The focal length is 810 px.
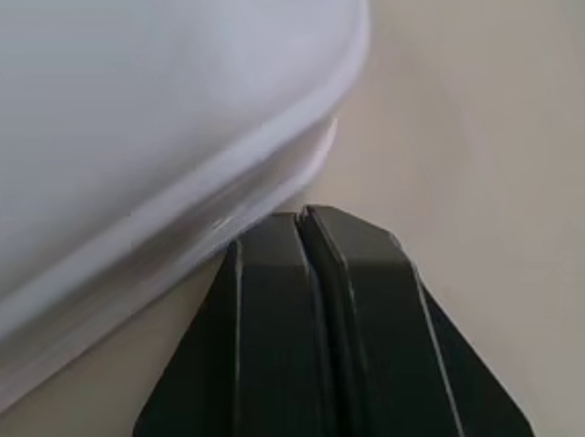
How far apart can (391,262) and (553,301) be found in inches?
1.42

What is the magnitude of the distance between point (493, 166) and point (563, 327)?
0.85 inches

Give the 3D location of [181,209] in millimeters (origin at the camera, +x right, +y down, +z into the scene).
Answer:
(-11, -1, 77)

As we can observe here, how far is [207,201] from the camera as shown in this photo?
0.078m

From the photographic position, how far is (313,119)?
0.082 m

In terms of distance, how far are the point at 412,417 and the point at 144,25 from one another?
46mm

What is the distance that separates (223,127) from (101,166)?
12 millimetres

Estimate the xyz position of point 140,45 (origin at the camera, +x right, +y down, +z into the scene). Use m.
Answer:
(-0.015, -0.017, 0.080)

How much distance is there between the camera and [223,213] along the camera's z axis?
0.080m

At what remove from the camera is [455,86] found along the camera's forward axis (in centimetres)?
10.5

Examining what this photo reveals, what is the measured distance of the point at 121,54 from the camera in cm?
7.9

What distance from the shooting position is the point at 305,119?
0.266ft

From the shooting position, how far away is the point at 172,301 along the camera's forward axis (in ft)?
0.267

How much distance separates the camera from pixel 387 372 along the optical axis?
6.3 cm

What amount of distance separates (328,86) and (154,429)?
0.038m

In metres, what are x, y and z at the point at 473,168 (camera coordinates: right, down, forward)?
(0.023, -0.006, 0.103)

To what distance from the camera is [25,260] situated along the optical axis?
0.246 feet

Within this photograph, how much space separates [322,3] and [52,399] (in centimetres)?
5.0
